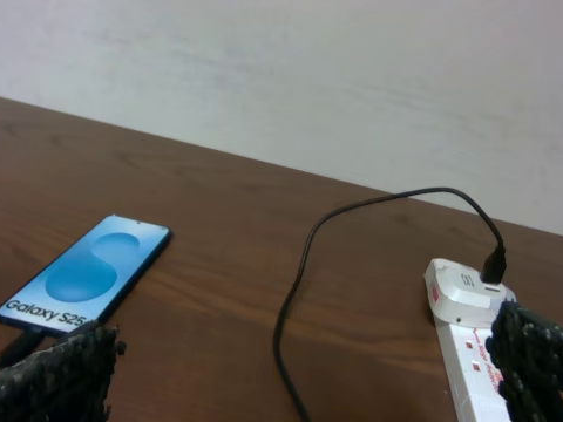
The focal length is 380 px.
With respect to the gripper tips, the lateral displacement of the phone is 18 centimetres to the left.
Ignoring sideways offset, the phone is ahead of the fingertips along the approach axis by 18 centimetres.
